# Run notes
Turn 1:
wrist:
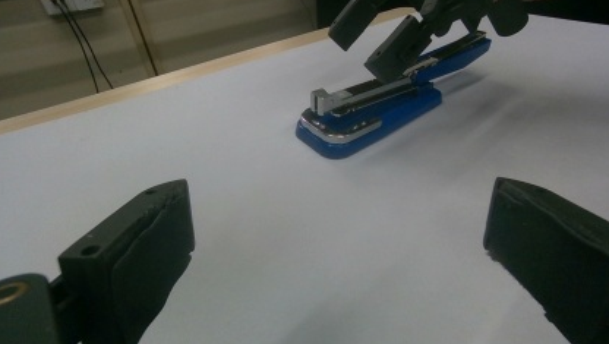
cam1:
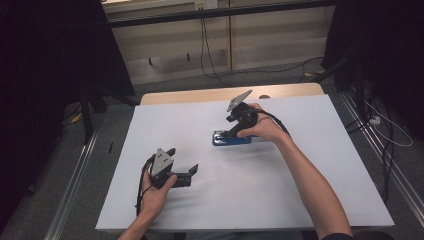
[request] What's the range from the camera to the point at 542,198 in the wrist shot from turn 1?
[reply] 77 millimeters
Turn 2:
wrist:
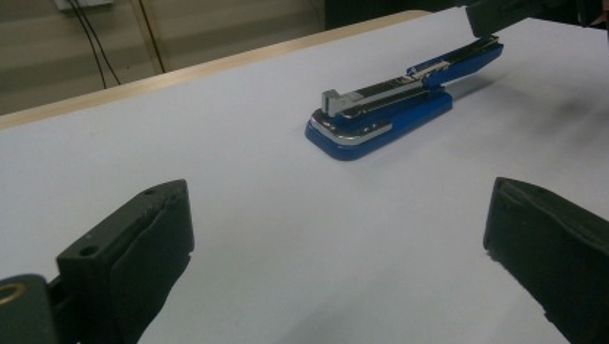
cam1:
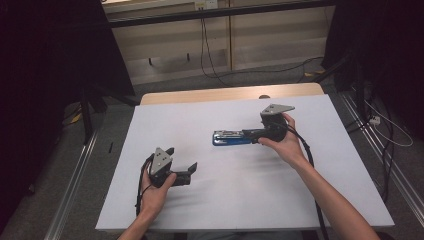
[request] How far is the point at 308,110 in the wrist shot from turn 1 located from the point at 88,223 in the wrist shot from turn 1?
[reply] 171 millimeters
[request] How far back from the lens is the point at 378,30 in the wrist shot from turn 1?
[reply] 456 millimeters
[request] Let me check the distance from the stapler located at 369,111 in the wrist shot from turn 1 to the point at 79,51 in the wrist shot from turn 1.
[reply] 1297 millimeters
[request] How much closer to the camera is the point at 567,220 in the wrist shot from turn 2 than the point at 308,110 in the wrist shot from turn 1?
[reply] 187 millimeters
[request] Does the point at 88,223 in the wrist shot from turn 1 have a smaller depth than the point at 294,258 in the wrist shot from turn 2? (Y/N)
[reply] N
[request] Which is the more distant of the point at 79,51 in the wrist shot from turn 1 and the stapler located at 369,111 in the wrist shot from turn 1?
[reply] the point at 79,51 in the wrist shot from turn 1
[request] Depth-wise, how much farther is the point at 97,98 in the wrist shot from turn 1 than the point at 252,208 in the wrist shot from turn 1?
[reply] 193 millimeters
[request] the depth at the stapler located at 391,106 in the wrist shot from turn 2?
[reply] 254 millimeters
